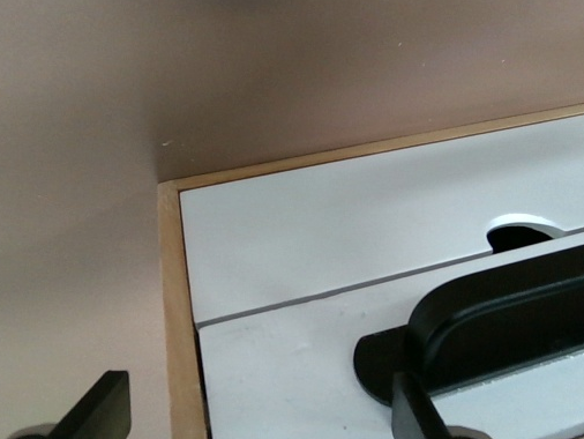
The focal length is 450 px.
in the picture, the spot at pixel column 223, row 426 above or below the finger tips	below
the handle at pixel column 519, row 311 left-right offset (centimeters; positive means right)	+9.6
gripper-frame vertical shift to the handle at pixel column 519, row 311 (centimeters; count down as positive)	-2.5
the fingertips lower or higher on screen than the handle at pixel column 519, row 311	lower
